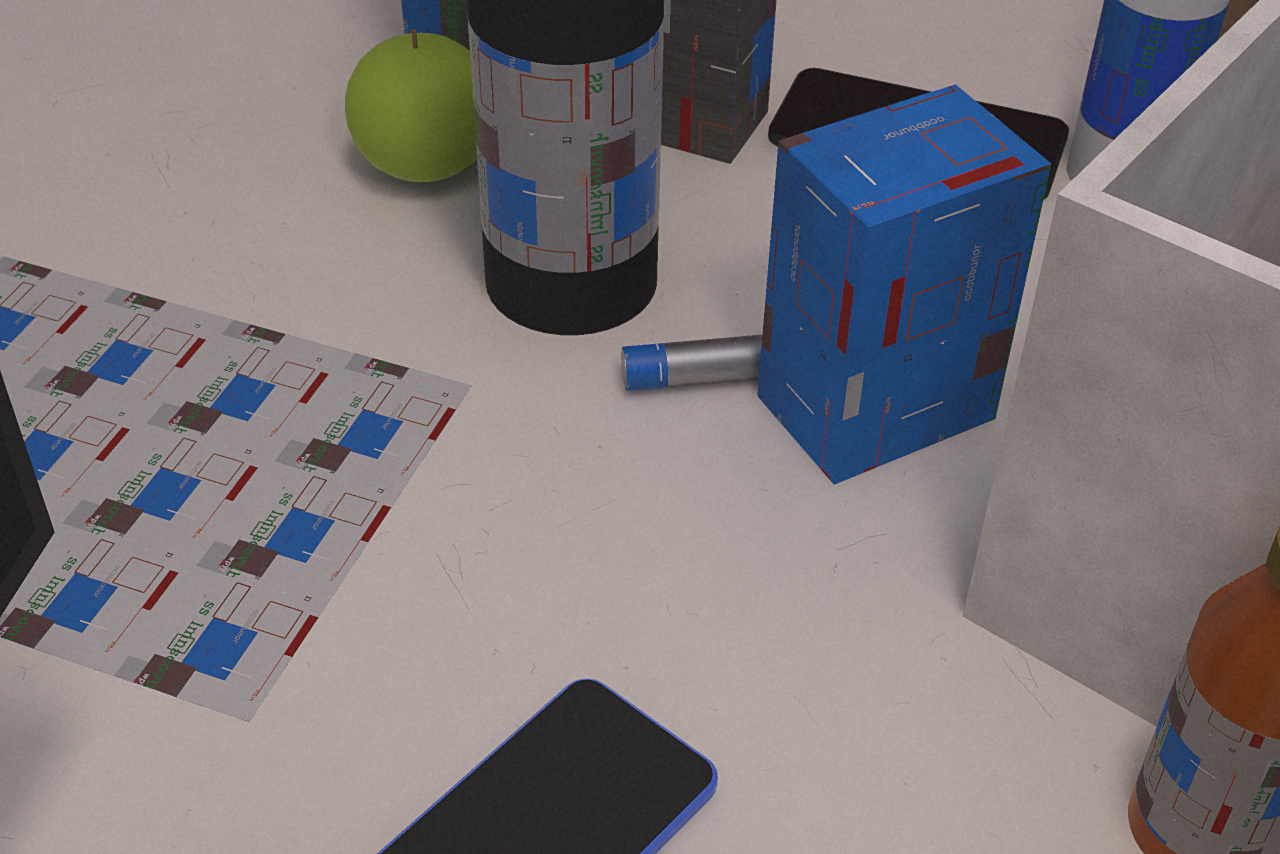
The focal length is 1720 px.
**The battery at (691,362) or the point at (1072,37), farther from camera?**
The point at (1072,37).

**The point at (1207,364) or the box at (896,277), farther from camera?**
The box at (896,277).

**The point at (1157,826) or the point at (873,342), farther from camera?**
The point at (873,342).

